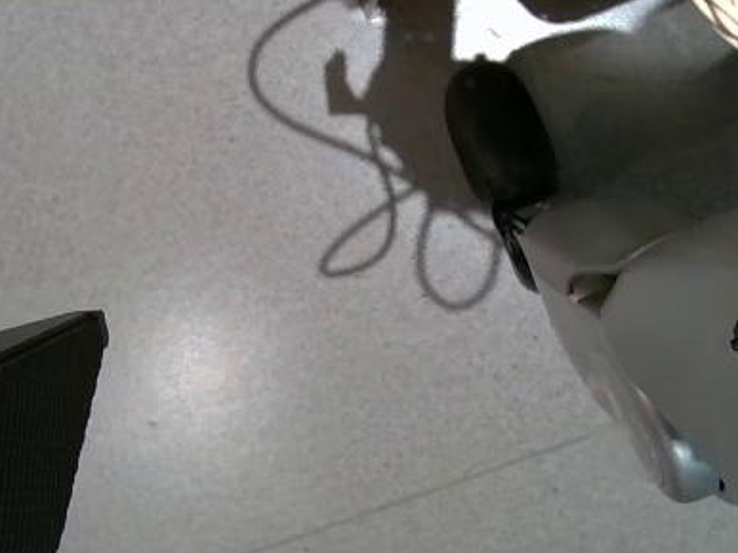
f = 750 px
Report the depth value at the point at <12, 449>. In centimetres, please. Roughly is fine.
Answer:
8 centimetres
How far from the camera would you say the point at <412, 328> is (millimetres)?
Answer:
652 millimetres
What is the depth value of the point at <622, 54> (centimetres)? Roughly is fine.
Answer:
57 centimetres
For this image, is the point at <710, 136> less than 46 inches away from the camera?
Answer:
yes
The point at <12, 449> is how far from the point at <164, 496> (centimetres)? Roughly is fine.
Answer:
70 centimetres
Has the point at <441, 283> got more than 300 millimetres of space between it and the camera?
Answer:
yes
